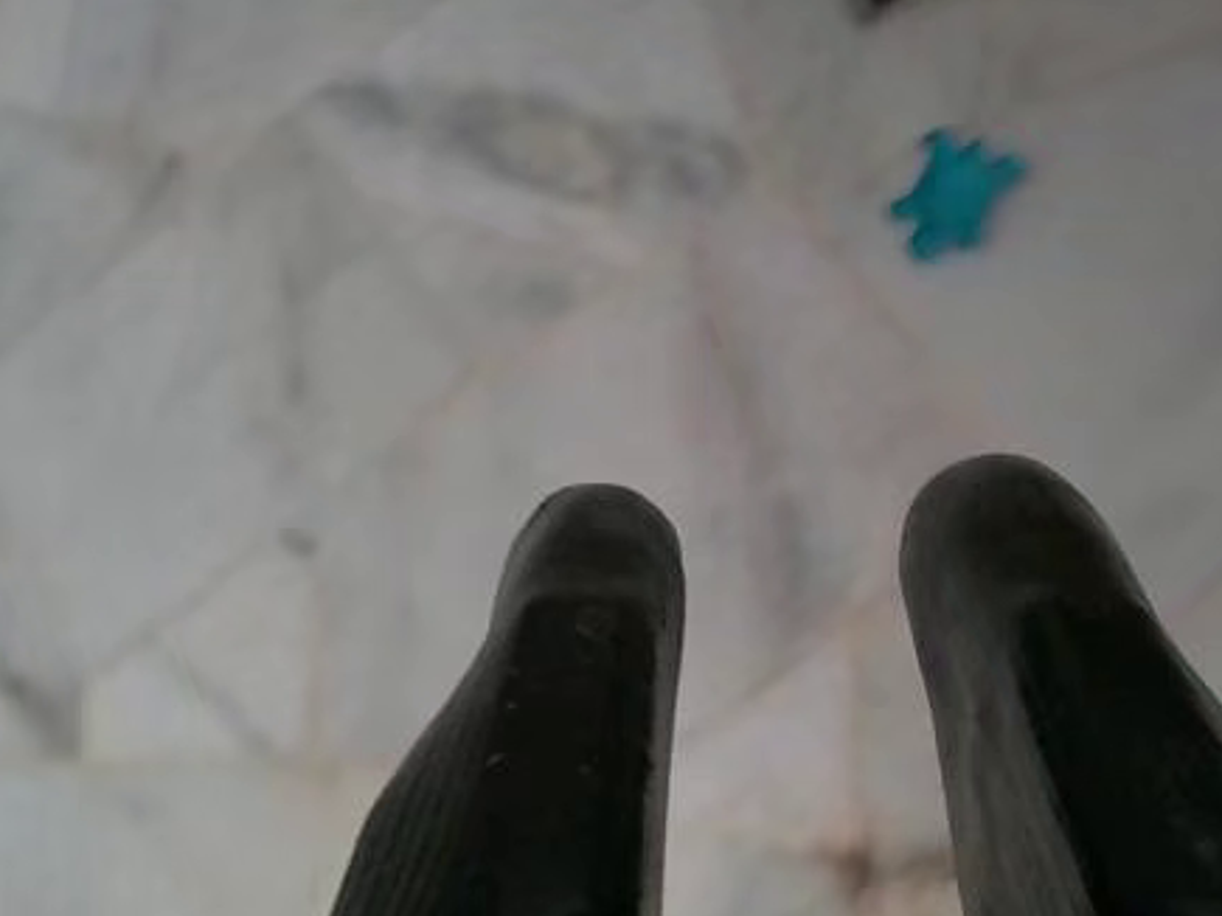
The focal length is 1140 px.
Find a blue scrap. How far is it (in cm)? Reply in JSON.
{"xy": [959, 189], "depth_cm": 78.2}
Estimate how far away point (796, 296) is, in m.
0.787
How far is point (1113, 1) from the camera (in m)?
0.822
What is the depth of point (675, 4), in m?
0.876
